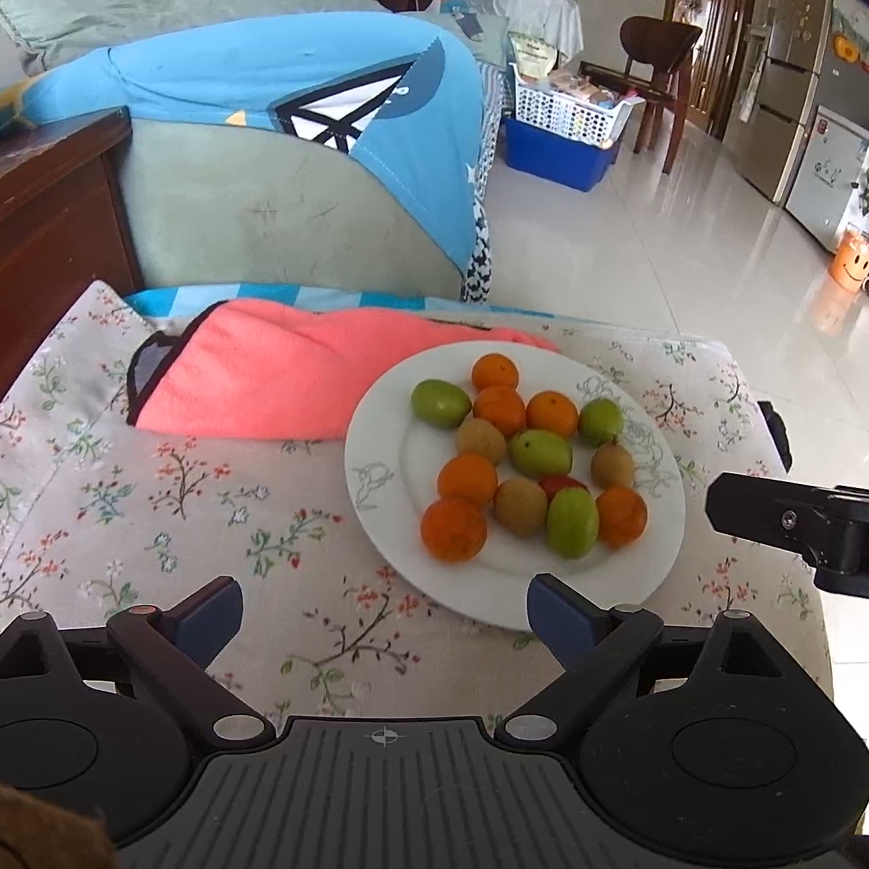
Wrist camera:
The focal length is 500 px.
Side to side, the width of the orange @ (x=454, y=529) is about 3.3 centimetres.
